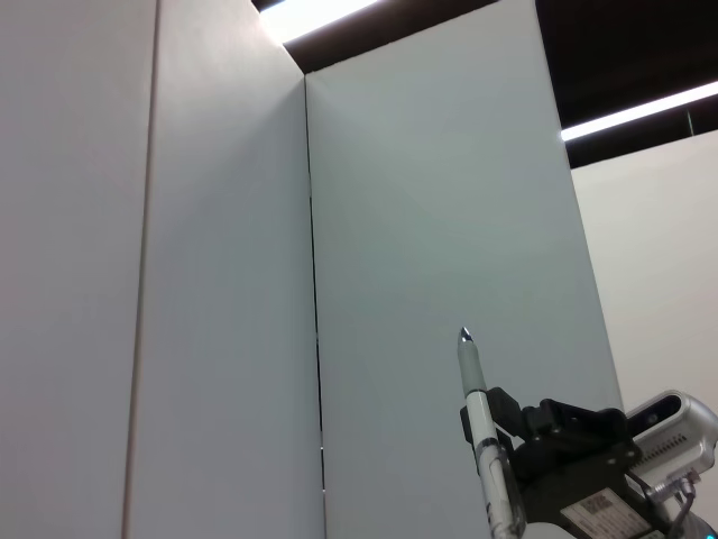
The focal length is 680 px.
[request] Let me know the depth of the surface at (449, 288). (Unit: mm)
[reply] 933 mm
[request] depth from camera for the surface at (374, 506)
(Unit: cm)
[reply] 89.3 cm
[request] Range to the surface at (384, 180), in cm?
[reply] 103.1 cm
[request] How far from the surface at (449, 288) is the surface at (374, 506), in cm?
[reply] 30.5 cm
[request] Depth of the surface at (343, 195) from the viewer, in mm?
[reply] 1053 mm
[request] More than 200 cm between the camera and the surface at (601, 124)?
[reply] Yep
